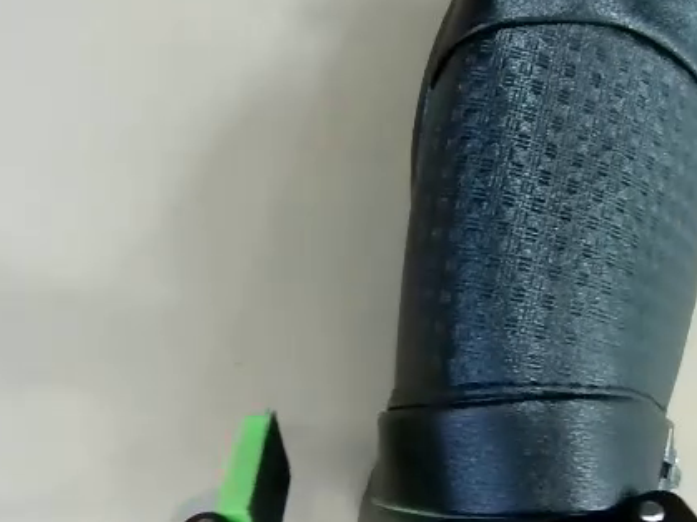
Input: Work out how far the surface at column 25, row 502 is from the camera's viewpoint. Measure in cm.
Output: Somewhere near 21.8 cm.
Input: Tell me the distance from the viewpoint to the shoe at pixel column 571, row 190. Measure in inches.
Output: It's about 4.5 in away.
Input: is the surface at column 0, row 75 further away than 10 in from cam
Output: No.
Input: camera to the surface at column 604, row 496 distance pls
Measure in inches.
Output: Approximately 3.8 in.
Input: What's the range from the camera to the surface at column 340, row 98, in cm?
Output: That's 15.6 cm.
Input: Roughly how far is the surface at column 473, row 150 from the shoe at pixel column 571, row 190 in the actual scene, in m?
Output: That's roughly 0.021 m.
